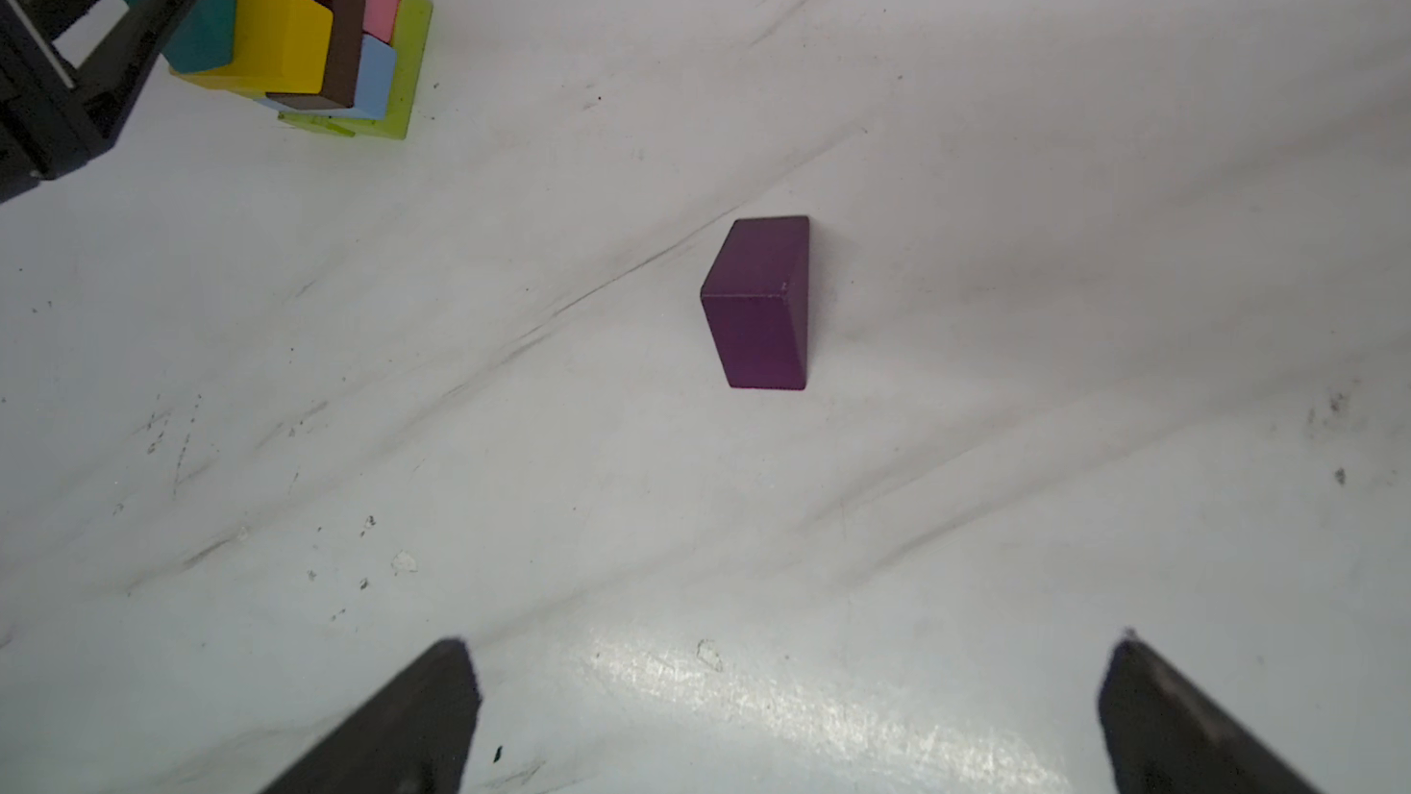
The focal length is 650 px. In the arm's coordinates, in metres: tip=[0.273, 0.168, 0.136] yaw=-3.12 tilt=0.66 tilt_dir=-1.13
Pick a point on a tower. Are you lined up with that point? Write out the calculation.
Tower: pixel (323, 12)
Spot straight below the gripper: (890, 519)
Error right in the picture ≈ -0.199 m
Error up in the picture ≈ 0.172 m
Picture right, in the arm's axes = (cos(yaw), sin(yaw)) = (cos(-3.12), sin(-3.12)) = (-1.000, -0.022)
Picture up, in the arm's axes = (-sin(yaw), cos(yaw)) = (0.022, -1.000)
Move = error right * picture right + error up * picture up = -0.199 * (-1.000, -0.022) + 0.172 * (0.022, -1.000) = (0.203, -0.168) m
Goal = tip + move = (0.273, 0.168) + (0.203, -0.168) = (0.476, 0.000) m
Length of the move = sqrt(0.203^2 + (-0.168)^2) = 0.264 m
Lined up (within 0.02 m)? 0.264 >= 0.02, so no
